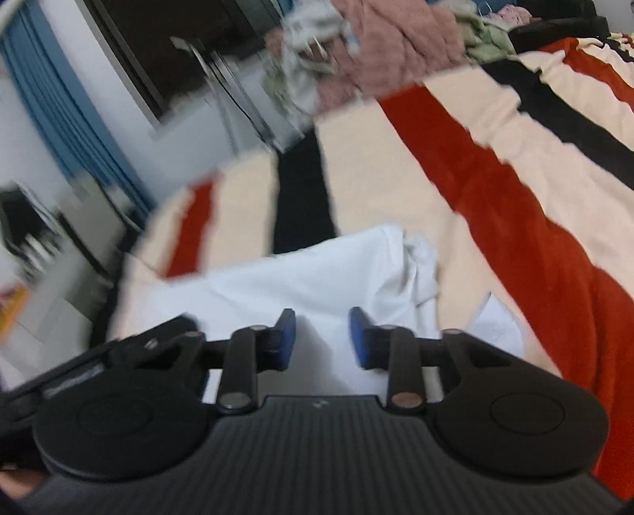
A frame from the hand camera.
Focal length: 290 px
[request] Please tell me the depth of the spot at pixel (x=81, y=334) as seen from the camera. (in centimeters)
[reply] About 89.2 centimeters.
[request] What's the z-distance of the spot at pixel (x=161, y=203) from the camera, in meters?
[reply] About 1.722 meters.
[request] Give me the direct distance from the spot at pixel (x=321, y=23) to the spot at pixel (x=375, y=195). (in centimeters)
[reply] About 93.1 centimeters.
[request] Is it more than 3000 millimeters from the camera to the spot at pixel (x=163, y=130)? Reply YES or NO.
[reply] NO.
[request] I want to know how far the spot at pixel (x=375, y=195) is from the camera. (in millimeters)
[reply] About 313 millimeters.
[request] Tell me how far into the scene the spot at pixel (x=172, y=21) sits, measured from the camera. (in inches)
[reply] About 45.6 inches.
